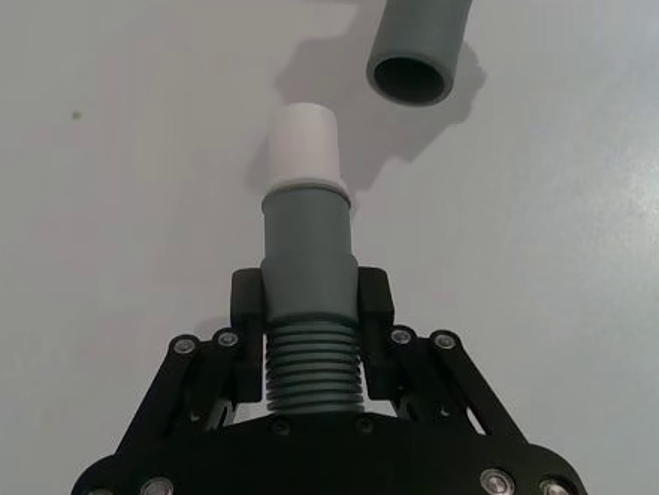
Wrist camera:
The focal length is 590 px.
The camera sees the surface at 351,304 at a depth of 15.1 cm.
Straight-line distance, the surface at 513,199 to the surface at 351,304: 15.6 cm.
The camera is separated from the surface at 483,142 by 29.3 cm.
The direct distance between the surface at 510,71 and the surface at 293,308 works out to 22.4 cm.
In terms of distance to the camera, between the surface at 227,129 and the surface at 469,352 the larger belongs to the surface at 227,129.
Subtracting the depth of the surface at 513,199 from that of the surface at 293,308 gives -13.3 cm.
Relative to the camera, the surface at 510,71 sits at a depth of 31.4 cm.
